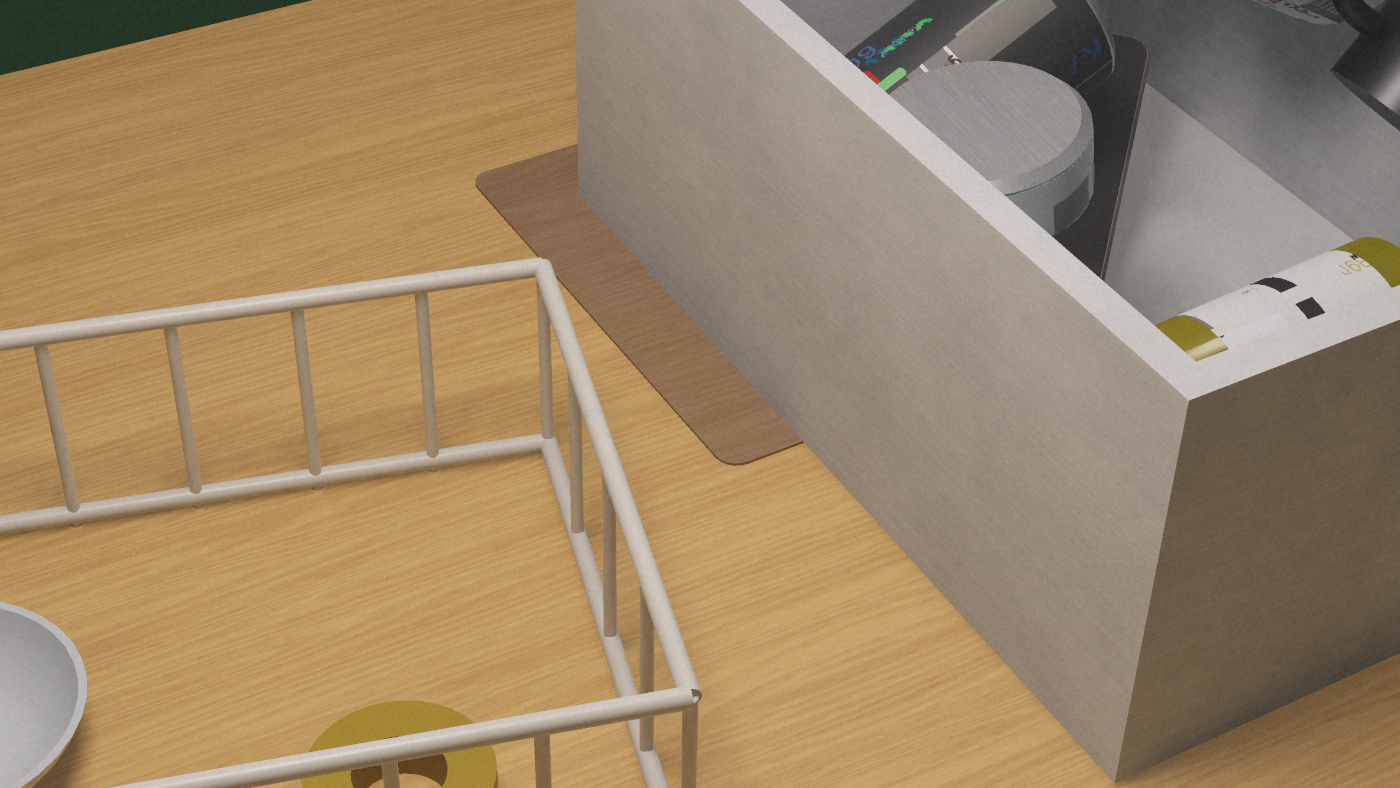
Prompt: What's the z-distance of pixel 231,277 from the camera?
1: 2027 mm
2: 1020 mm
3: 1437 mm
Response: 2

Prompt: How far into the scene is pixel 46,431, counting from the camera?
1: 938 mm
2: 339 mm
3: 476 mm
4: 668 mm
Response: 1

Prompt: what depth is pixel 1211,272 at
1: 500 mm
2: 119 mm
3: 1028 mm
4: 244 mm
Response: 3

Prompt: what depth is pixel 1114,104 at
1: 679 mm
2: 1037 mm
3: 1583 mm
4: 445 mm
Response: 2

